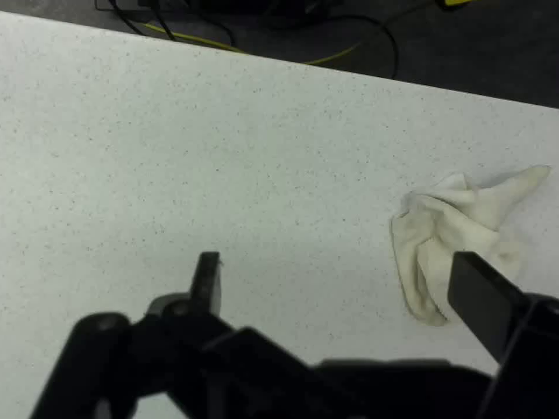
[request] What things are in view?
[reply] A crumpled cloth on a speckled tabletop, black gripper fingers, and some cables beyond the table edge.
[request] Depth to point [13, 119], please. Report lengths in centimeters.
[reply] 38.3 centimeters
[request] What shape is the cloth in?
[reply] An irregular, crumpled heap
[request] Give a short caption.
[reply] Robot gripper above a tabletop
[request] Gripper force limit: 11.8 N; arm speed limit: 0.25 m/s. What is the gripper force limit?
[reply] 11.8 N
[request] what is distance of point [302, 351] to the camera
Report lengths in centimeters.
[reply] 49.2 centimeters
